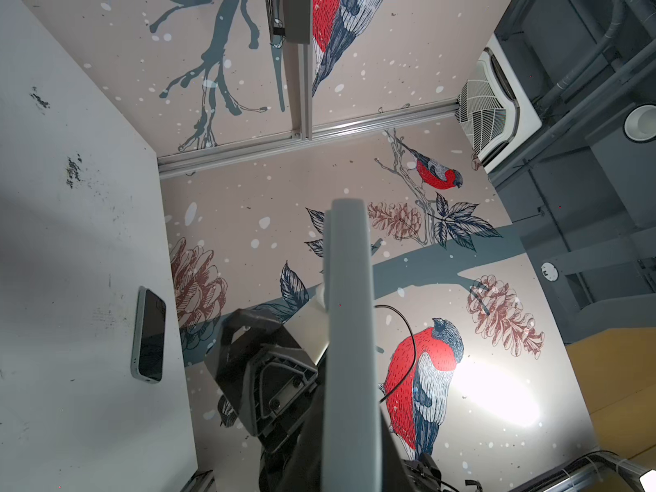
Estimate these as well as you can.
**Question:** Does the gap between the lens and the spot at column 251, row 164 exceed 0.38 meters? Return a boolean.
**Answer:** true

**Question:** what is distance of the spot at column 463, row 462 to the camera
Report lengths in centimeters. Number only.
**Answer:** 66.2

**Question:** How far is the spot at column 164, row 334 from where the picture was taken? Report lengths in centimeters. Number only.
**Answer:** 55.6

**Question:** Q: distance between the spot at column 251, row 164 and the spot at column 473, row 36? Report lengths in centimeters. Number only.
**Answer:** 69.3

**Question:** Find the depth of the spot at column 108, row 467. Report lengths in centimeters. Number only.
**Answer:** 37.1

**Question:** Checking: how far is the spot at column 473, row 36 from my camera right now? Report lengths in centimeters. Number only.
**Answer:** 70.4

